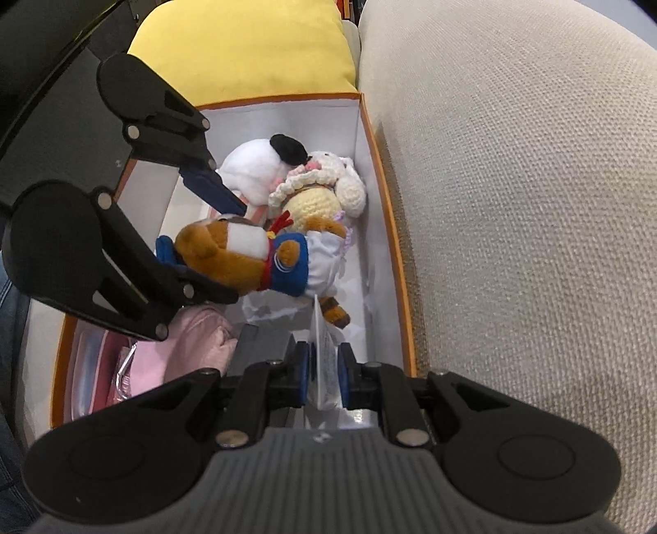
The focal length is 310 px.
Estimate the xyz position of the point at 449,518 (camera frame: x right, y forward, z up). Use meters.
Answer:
(0.018, 0.034, -0.037)

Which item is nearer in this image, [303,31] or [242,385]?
[242,385]

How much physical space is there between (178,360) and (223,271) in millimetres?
53

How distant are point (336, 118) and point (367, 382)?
0.846 feet

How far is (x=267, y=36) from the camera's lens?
0.374 m

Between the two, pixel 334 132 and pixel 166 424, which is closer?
pixel 166 424

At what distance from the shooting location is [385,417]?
0.065 m

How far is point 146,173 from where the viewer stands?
241mm

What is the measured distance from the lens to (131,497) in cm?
3.4

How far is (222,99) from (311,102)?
0.710ft

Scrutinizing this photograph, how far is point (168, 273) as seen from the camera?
4.94 inches

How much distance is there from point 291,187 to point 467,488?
0.741 ft

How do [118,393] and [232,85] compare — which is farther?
[232,85]

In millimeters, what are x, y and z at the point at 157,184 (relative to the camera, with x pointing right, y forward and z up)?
(-177, 267, 97)

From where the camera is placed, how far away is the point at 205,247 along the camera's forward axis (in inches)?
6.08

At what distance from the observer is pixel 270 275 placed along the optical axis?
17.1 cm

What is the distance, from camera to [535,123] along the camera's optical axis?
0.101m

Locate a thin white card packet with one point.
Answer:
[324, 362]
